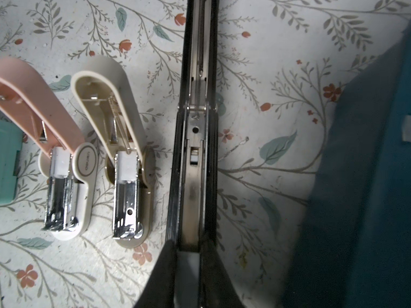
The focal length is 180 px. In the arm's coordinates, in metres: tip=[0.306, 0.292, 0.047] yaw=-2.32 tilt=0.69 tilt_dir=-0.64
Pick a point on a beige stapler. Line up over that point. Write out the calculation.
Beige stapler: pixel (108, 96)
Going straight down, the gripper lands at: (187, 250)
Gap right in the picture ≈ -0.036 m
Gap up in the picture ≈ 0.069 m
Picture right, in the arm's axes = (cos(yaw), sin(yaw)) = (cos(-2.32), sin(-2.32)) = (-0.681, -0.732)
Picture up, in the arm's axes = (-sin(yaw), cos(yaw)) = (0.732, -0.681)
Move = gap right × picture right + gap up × picture up = -0.036 × (-0.681, -0.732) + 0.069 × (0.732, -0.681) = (0.075, -0.021) m
New position = tip + move = (0.306, 0.292) + (0.075, -0.021) = (0.381, 0.271) m
Length of the move = √(0.075² + (-0.021)²) = 0.078 m
Lined up before moving (within 0.02 m)? 0.078 ≥ 0.02, so no
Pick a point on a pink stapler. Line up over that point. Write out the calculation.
Pink stapler: pixel (33, 102)
Going straight down, the gripper lands at: (187, 250)
Gap right in the picture ≈ -0.075 m
Gap up in the picture ≈ 0.069 m
Picture right, in the arm's axes = (cos(yaw), sin(yaw)) = (cos(-2.32), sin(-2.32)) = (-0.681, -0.732)
Picture up, in the arm's axes = (-sin(yaw), cos(yaw)) = (0.732, -0.681)
Move = gap right × picture right + gap up × picture up = -0.075 × (-0.681, -0.732) + 0.069 × (0.732, -0.681) = (0.102, 0.008) m
New position = tip + move = (0.306, 0.292) + (0.102, 0.008) = (0.408, 0.300) m
Length of the move = √(0.102² + 0.008²) = 0.102 m
Lined up before moving (within 0.02 m)? 0.102 ≥ 0.02, so no
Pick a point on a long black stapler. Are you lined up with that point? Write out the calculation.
Long black stapler: pixel (199, 73)
Going straight down, the gripper lands at: (187, 250)
Gap right in the picture ≈ 0.007 m
Gap up in the picture ≈ 0.100 m
Picture right, in the arm's axes = (cos(yaw), sin(yaw)) = (cos(-2.32), sin(-2.32)) = (-0.681, -0.732)
Picture up, in the arm's axes = (-sin(yaw), cos(yaw)) = (0.732, -0.681)
Move = gap right × picture right + gap up × picture up = 0.007 × (-0.681, -0.732) + 0.100 × (0.732, -0.681) = (0.068, -0.073) m
New position = tip + move = (0.306, 0.292) + (0.068, -0.073) = (0.374, 0.219) m
Length of the move = √(0.068² + (-0.073)²) = 0.100 m
Lined up (within 0.02 m)? 0.100 ≥ 0.02, so no
